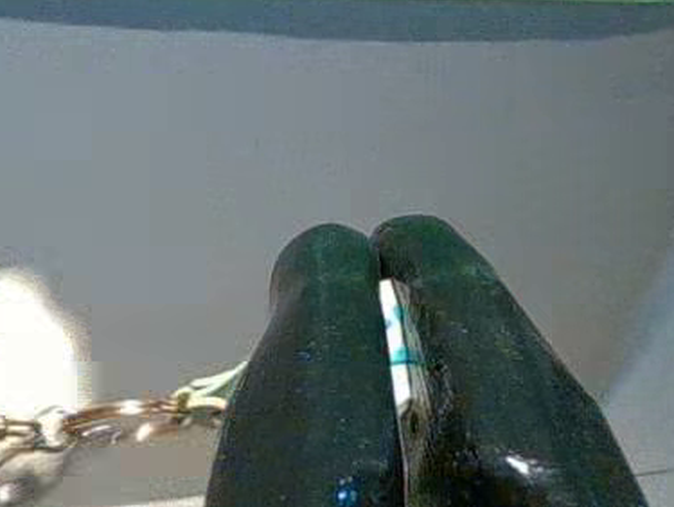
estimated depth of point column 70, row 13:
16.1 in
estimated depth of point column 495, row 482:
2.4 in
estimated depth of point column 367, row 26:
17.6 in
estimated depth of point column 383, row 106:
19.3 in
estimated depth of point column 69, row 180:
19.1 in
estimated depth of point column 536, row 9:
18.1 in
